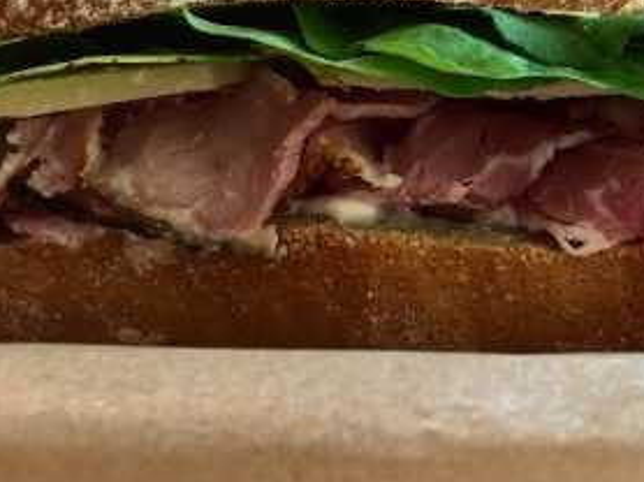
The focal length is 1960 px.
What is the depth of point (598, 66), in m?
0.336
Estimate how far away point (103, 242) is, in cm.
35.4
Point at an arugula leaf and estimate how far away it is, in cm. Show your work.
Location: (346, 66)
Endpoints: (184, 17), (499, 86)
Size in pixels = √((499 − 184)² + (86 − 17)²) = 322 px
True size ≈ 5.5 cm
Distance = focal length × true size ÷ size in pixels = 1960 × 5.5 ÷ 322 = 33.5 cm
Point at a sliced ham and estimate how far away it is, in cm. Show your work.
Location: (214, 158)
Endpoints: (96, 188), (327, 114)
Size in pixels = √((327 − 96)² + (188 − 114)²) = 243 px
True size ≈ 4.3 cm
Distance = focal length × true size ÷ size in pixels = 1960 × 4.3 ÷ 243 = 34.7 cm
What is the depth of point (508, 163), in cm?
34.7
